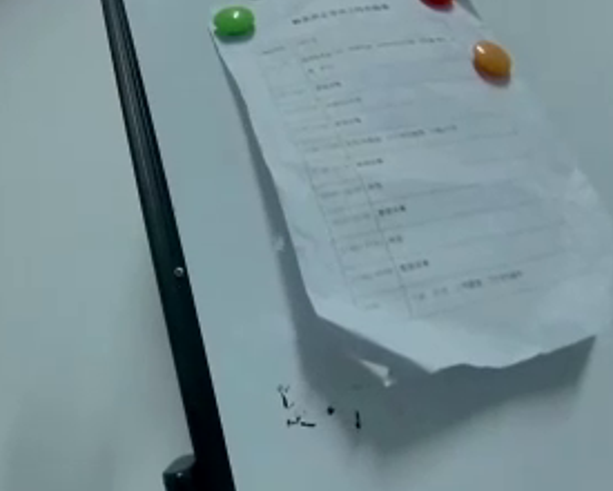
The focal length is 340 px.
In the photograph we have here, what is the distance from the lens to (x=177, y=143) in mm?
220

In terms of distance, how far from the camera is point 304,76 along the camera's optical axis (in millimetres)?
234

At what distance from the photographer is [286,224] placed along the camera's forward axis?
0.205 meters

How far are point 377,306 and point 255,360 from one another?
72mm

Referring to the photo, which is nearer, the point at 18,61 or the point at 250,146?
the point at 250,146

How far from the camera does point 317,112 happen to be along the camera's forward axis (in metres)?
0.222

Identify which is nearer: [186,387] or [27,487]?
[186,387]

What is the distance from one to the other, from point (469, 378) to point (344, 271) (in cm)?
9.6

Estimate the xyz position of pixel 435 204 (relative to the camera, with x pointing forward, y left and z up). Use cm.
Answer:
(20.1, -7.2, 2.4)

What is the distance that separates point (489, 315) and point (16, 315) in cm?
53.2

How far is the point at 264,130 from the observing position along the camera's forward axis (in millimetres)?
215

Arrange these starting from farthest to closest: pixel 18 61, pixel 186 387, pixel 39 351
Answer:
pixel 18 61 > pixel 39 351 > pixel 186 387

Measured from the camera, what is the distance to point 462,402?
0.182 metres

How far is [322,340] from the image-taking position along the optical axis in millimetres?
187

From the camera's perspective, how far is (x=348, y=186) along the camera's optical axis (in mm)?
201

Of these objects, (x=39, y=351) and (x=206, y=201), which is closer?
(x=206, y=201)

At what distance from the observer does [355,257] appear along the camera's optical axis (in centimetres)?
18.3

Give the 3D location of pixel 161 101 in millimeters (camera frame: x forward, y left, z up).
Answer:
(232, 96, 109)

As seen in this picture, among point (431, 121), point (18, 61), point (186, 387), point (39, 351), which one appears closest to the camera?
point (186, 387)

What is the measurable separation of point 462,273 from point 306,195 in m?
0.092

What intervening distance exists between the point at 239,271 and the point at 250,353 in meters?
0.049

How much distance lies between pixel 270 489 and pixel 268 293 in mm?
115

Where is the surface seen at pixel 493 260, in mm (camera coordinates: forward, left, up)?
(192, -103, -4)
